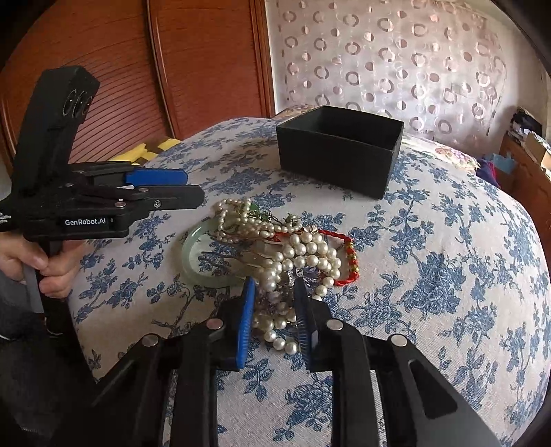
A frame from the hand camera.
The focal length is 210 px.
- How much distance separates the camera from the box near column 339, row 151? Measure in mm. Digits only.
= 189
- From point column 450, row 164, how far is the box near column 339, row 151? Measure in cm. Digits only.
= 23.7
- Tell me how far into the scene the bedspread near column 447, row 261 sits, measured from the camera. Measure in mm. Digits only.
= 136
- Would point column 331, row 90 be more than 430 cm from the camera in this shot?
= No.
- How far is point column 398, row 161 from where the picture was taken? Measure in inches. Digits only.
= 10.0
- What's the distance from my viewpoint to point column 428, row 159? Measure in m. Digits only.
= 0.257
